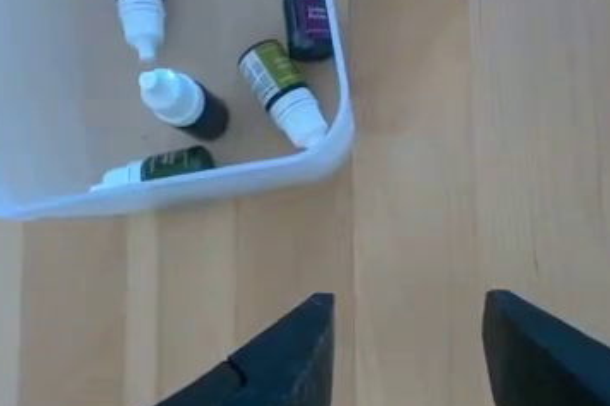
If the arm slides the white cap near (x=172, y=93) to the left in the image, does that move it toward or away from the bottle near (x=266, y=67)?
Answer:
Away from
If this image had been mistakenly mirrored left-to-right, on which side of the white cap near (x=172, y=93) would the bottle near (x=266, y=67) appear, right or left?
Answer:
Left
